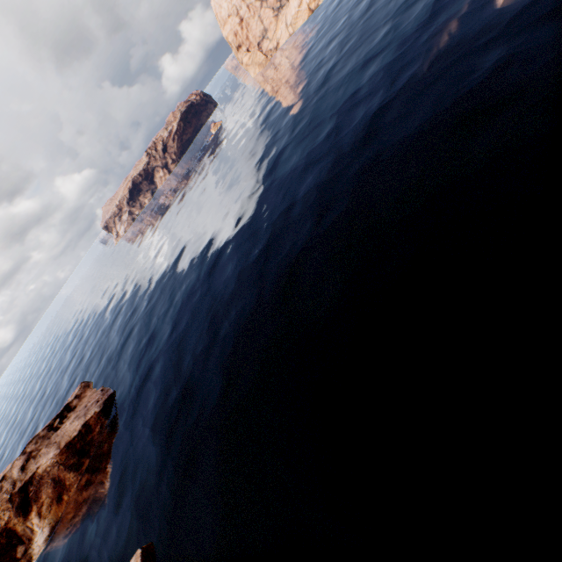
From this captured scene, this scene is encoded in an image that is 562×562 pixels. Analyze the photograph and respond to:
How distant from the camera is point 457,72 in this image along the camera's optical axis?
26656 millimetres

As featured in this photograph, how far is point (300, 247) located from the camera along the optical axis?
1193 inches

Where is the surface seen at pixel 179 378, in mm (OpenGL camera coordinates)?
(-12385, -11956, -34312)

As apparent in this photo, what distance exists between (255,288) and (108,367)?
43121 millimetres

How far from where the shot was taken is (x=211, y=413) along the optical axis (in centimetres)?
2680

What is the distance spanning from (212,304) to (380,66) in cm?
4006

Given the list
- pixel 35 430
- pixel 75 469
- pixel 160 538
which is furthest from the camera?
pixel 35 430

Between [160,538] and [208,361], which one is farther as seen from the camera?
[208,361]

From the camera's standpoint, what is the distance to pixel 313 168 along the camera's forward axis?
37469mm

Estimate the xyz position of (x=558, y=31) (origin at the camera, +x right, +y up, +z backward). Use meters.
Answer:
(20.70, 18.67, -21.00)

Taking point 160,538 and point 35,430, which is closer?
point 160,538

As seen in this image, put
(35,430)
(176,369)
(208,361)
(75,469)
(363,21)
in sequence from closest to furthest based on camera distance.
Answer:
(208,361) < (176,369) < (75,469) < (363,21) < (35,430)

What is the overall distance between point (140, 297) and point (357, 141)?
57221 millimetres

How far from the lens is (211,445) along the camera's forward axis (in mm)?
24594

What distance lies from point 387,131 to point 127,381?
167 feet

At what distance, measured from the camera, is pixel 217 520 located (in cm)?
2028

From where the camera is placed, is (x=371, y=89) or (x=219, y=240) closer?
(x=371, y=89)

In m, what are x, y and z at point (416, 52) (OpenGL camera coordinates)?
(16.37, 27.60, -33.91)

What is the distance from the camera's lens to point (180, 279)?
52.7 meters

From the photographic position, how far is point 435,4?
36594mm

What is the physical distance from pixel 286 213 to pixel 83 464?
149ft

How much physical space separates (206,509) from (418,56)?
50415 millimetres

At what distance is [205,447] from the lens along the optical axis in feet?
81.9
